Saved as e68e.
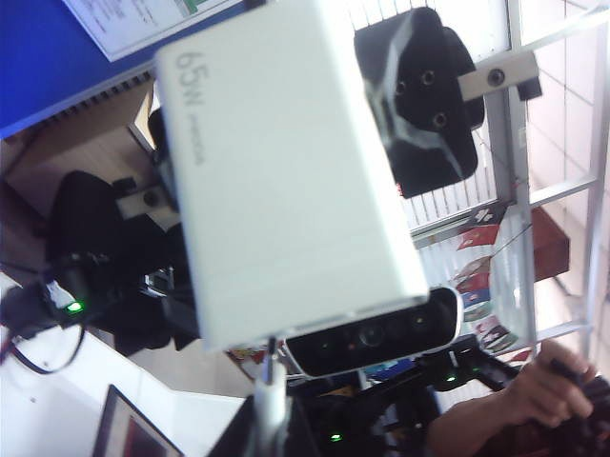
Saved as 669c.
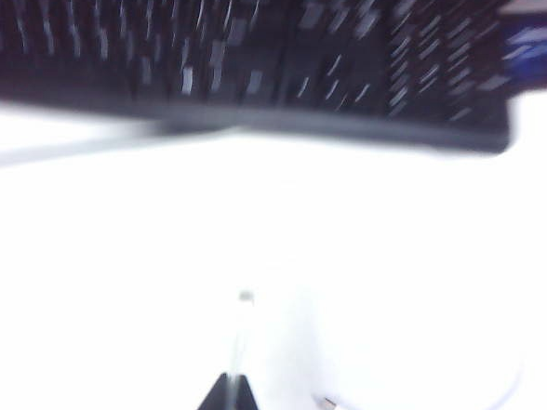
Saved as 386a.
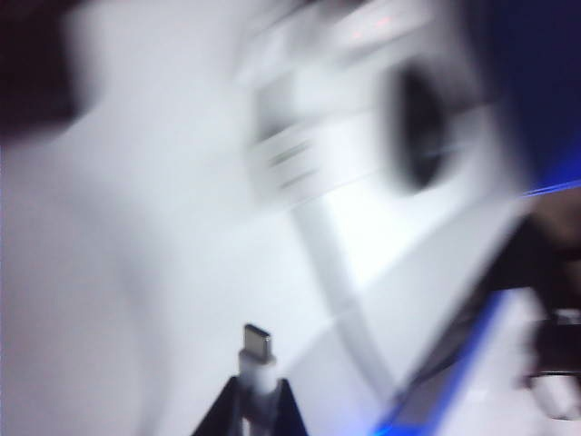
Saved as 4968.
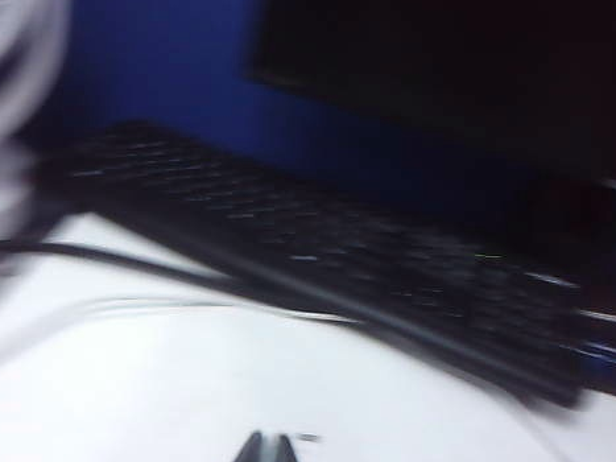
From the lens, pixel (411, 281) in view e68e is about 8 centimeters away.
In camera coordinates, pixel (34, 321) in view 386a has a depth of 18 centimeters.
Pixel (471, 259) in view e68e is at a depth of 280 centimeters.
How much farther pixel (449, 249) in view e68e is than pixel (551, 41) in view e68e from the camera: 81 centimeters.
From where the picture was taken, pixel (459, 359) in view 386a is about 44 centimeters away.
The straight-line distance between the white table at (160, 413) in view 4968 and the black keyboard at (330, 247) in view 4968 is 19 centimeters.
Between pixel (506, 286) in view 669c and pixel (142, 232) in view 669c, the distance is 23 centimeters.
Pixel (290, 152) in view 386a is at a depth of 25 centimeters.
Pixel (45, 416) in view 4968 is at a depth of 31 centimeters.
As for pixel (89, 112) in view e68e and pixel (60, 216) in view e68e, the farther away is pixel (89, 112) in view e68e.
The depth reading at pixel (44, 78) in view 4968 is 48 centimeters.
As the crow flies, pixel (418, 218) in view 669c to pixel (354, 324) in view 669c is 8 centimeters.
